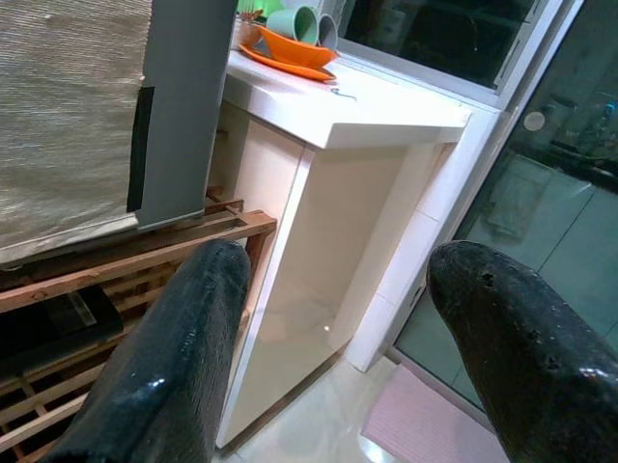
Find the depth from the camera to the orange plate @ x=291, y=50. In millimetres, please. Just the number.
761
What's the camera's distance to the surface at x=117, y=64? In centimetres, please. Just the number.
29.5
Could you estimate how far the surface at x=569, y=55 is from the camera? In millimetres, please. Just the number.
879
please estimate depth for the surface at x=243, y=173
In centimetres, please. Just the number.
58.6
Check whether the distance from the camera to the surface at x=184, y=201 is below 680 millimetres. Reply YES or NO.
YES
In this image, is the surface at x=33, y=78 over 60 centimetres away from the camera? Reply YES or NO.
NO
